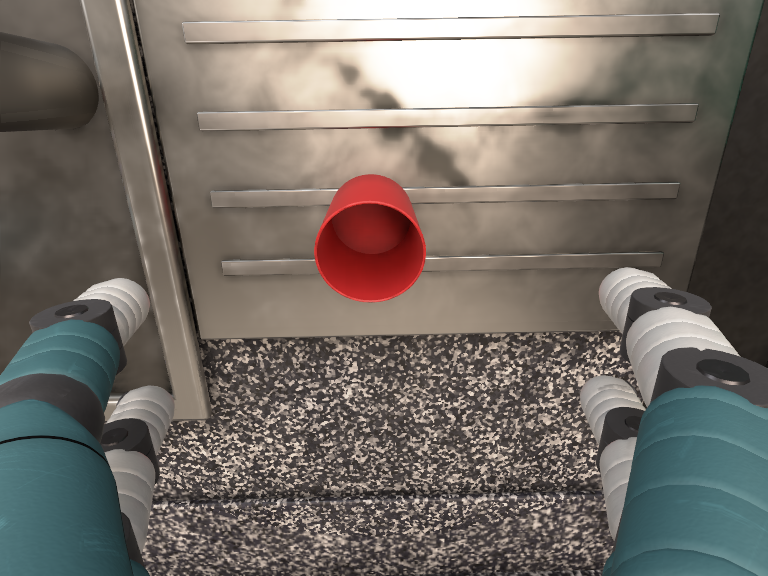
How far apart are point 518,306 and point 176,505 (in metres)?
0.497

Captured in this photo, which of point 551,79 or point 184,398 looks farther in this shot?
point 184,398

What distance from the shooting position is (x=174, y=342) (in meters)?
0.455

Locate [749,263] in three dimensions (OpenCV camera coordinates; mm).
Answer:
(1198, -80, 1420)

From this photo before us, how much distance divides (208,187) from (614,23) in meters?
0.377

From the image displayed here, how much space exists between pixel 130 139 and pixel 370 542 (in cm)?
55.7

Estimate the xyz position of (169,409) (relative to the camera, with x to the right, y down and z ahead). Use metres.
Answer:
(-0.067, 0.038, 0.136)

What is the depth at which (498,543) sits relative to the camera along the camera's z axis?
591mm

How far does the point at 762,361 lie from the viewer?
1561 mm

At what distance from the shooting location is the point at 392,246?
0.419m

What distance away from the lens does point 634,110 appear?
0.380 meters

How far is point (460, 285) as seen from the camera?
44.6cm

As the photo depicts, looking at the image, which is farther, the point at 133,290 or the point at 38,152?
the point at 38,152

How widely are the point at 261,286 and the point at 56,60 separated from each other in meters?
0.242

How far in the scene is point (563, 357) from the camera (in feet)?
1.641

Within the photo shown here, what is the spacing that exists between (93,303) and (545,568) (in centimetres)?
70.5

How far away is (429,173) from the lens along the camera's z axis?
1.324ft

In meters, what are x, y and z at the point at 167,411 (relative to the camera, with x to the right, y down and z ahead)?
(-0.068, 0.039, 0.135)

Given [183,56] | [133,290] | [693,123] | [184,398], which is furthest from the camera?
[184,398]

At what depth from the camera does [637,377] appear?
0.293ft

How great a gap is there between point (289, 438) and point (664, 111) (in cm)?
52.4

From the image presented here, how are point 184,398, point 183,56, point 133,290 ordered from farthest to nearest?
1. point 184,398
2. point 183,56
3. point 133,290

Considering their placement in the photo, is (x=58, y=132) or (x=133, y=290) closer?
(x=133, y=290)
